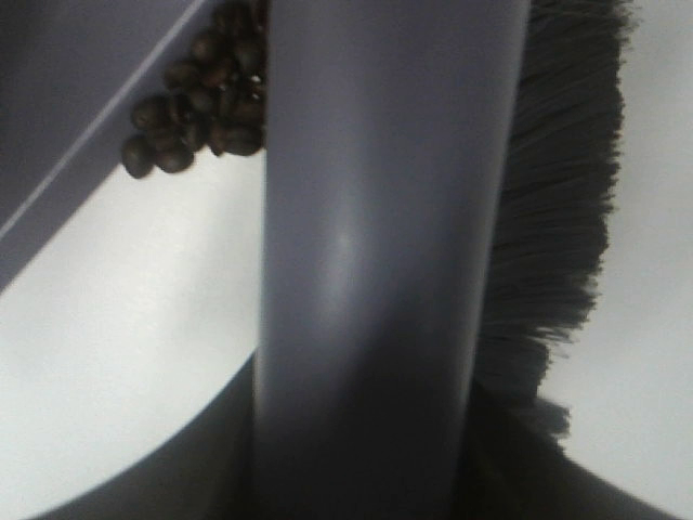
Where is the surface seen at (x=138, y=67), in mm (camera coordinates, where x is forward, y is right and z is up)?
(125, -48, 40)

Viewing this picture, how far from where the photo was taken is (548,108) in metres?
0.126

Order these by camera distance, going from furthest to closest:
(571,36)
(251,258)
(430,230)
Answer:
(251,258)
(571,36)
(430,230)

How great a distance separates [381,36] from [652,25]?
0.274ft

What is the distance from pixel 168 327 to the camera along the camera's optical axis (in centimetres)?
15.4

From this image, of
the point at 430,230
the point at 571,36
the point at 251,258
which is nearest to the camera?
the point at 430,230

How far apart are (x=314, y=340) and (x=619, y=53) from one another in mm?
97

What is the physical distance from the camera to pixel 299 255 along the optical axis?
0.079 m

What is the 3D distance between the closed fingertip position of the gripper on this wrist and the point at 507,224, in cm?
5.5

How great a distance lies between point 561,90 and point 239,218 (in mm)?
84

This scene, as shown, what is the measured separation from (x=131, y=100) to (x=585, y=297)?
0.400ft

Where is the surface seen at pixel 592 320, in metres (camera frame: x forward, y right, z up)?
(0.143, 0.064, -0.021)

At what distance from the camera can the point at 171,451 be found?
7.6 centimetres

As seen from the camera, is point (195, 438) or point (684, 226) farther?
point (684, 226)

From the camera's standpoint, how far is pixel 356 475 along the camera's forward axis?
80mm

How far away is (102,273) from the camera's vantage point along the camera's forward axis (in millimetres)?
150

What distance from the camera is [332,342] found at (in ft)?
0.255

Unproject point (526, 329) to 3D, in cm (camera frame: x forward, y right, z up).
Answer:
(14.3, 4.7, -2.3)

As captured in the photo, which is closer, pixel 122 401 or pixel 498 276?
pixel 498 276

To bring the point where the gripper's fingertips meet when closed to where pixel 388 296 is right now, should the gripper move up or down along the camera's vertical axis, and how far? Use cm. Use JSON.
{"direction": "up", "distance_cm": 2.4}

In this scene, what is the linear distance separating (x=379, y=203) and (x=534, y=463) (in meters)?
0.040

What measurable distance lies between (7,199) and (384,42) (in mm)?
113

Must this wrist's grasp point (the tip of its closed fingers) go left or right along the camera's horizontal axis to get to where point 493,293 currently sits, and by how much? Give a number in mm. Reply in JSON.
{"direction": "right", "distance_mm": 37}

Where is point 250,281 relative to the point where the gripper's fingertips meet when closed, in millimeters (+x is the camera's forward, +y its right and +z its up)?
(27, -26, 20)

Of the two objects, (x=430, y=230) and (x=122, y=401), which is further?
(x=122, y=401)

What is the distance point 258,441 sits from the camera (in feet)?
0.278

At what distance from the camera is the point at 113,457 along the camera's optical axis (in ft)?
0.559
